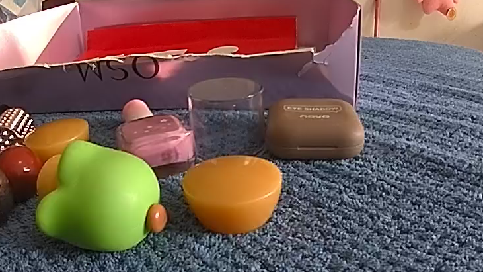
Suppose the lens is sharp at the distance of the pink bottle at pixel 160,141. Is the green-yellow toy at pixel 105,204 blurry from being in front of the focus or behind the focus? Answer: In front of the focus
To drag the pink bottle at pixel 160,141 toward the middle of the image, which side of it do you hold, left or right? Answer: Right
